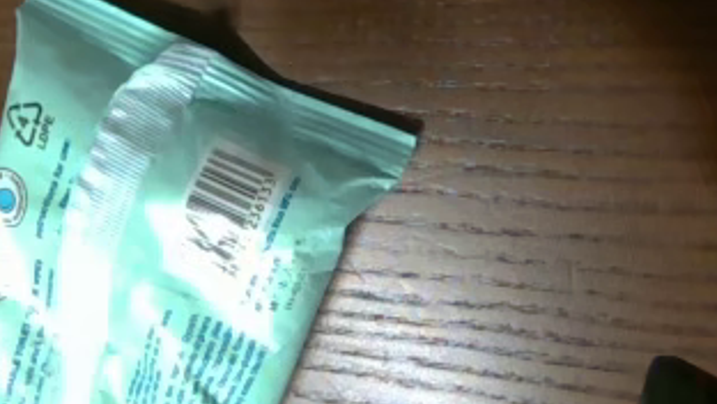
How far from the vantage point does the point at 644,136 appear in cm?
13.5

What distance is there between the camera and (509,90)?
0.138 meters

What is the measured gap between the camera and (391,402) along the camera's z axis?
6.44 inches

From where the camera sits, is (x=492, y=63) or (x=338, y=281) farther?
(x=338, y=281)

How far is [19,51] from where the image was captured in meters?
0.145

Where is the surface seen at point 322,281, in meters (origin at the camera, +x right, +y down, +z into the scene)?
(-0.008, 0.015, 0.148)

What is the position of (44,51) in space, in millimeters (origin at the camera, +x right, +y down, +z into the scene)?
(-65, -31, 145)

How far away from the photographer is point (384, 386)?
0.163 m

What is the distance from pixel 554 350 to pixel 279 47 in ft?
0.259

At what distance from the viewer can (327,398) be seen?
167mm

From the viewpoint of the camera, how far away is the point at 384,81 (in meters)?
0.143

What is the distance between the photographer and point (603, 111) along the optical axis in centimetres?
13.6

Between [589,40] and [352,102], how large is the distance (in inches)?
1.70

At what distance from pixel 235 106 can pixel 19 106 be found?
0.046m

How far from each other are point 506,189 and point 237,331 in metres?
0.058

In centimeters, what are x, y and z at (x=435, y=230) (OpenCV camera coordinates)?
(1.4, 0.5, 14.9)

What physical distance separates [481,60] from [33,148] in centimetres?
9.0

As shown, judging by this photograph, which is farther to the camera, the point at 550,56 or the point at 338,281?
the point at 338,281

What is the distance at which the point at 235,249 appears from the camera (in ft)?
0.460

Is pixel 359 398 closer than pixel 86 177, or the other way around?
pixel 86 177

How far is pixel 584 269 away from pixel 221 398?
0.245 feet
